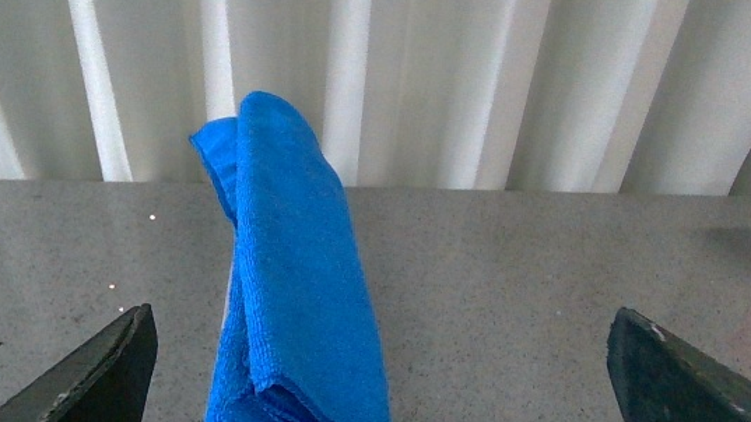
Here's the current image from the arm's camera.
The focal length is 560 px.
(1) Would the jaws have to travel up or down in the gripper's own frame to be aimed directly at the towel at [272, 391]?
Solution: Move the gripper down.
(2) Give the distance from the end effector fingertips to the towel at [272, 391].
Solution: Looks like 15.2 centimetres.
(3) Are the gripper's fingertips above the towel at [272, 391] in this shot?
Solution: Yes.
